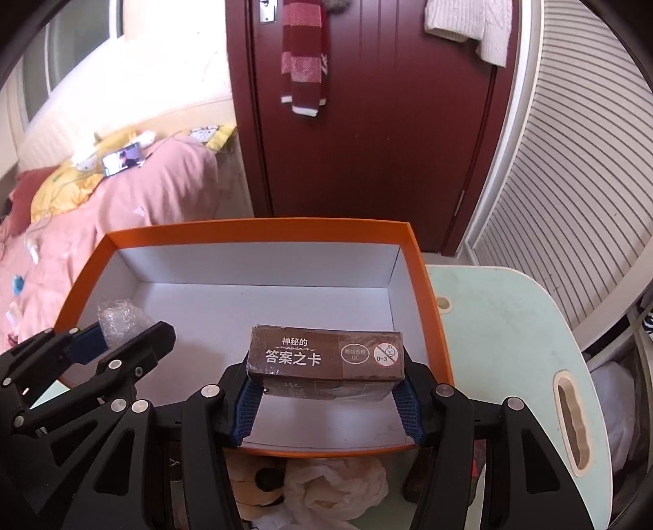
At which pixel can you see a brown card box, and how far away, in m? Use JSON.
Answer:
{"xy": [327, 357], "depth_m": 0.082}

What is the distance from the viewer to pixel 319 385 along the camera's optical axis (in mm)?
83

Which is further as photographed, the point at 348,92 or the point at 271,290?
the point at 348,92

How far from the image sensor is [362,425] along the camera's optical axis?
0.132m

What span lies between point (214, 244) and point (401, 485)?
204 millimetres

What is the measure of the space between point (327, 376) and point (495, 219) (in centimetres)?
84.2

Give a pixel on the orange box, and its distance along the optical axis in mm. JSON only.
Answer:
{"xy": [261, 224], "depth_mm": 164}

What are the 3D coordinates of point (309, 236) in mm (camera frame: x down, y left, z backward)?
(-29, 11, -171)

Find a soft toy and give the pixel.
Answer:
[253,485]

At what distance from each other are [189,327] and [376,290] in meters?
0.153

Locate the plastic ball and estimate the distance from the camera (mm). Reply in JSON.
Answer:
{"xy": [118, 318], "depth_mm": 101}

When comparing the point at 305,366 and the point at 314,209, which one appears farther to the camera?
the point at 314,209

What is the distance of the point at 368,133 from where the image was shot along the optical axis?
2.068ft

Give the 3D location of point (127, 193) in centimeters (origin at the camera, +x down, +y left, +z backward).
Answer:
(-18.6, 43.3, -39.9)

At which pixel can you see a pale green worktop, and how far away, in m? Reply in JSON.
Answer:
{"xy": [502, 326], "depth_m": 0.182}

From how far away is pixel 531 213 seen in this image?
48.3 centimetres

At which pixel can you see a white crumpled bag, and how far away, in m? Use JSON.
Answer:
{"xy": [335, 485], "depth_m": 0.079}

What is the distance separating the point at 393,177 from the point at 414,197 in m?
0.104

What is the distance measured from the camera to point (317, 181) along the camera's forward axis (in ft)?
2.529

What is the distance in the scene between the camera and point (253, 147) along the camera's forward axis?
0.676 metres

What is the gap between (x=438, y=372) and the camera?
10.2 centimetres

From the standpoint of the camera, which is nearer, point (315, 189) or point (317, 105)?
point (317, 105)

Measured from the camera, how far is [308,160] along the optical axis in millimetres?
718
